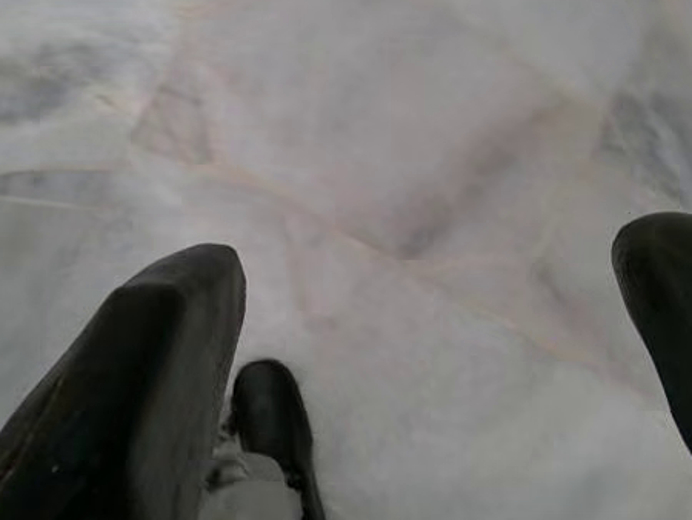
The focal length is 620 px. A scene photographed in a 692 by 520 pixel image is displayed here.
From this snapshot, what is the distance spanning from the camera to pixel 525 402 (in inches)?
25.84

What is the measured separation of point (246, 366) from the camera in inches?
25.89

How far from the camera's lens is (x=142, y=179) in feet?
2.249

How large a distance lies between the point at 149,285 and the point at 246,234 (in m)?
0.605

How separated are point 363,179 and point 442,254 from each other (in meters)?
0.116

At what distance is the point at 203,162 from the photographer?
68.5 cm

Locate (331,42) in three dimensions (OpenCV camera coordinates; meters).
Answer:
(-0.016, -0.246, 0.694)

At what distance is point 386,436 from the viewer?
65.7cm

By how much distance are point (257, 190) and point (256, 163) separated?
29 mm

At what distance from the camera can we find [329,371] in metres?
0.661

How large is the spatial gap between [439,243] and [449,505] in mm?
268

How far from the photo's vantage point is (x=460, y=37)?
0.695 meters

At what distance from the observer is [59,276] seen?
0.678 metres

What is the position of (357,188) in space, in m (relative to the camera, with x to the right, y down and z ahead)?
(0.013, -0.078, 0.675)

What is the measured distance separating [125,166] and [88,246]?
0.316 feet

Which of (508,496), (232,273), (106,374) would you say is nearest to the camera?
(106,374)

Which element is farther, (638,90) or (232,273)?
(638,90)

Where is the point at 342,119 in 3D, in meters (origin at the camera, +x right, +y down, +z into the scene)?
(-0.004, -0.156, 0.683)

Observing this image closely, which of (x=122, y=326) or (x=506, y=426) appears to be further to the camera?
(x=506, y=426)

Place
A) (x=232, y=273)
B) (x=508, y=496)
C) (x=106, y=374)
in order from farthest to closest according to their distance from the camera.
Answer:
(x=508, y=496)
(x=232, y=273)
(x=106, y=374)

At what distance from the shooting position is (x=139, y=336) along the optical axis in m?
0.067

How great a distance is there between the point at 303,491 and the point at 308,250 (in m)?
0.241
